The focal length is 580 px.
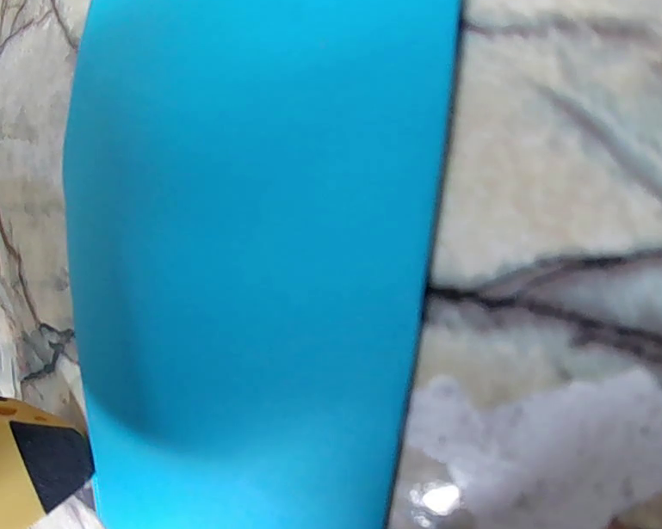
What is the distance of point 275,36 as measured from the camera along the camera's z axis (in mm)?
79

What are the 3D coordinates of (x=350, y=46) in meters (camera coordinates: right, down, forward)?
(0.002, -0.028, 0.071)

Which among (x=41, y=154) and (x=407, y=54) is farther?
(x=41, y=154)

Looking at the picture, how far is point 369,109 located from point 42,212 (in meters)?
0.116

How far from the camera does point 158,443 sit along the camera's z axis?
0.108 m

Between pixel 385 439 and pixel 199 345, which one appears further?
pixel 199 345

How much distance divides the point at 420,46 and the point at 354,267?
0.029 m

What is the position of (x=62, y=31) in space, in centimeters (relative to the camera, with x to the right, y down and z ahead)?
(-7.3, -6.6, 13.6)

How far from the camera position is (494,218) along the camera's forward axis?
0.063 metres

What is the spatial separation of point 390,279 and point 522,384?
0.021 meters

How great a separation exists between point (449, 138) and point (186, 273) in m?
0.051

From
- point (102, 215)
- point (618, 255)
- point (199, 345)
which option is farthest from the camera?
point (102, 215)

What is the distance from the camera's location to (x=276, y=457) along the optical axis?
86mm

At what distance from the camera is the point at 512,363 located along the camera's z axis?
0.206 ft

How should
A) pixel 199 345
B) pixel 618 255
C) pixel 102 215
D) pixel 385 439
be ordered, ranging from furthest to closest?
pixel 102 215 > pixel 199 345 > pixel 385 439 > pixel 618 255

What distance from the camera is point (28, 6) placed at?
0.156 metres

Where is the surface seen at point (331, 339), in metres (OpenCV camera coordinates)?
(0.000, 0.010, 0.077)

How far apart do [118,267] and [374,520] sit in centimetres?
7.1

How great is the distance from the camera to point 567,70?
5.6 cm

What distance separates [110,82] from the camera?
0.366 ft

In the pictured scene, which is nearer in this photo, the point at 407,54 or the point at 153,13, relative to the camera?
the point at 407,54

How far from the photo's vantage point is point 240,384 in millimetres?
90

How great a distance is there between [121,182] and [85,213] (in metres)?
0.019
